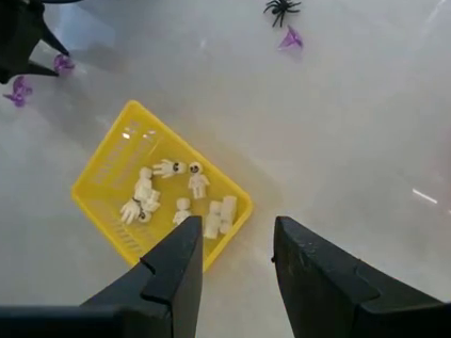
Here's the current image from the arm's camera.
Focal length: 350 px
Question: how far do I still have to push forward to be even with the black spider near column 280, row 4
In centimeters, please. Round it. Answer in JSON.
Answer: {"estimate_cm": 26}

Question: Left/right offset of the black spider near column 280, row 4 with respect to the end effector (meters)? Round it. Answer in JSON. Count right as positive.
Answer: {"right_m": 0.05}

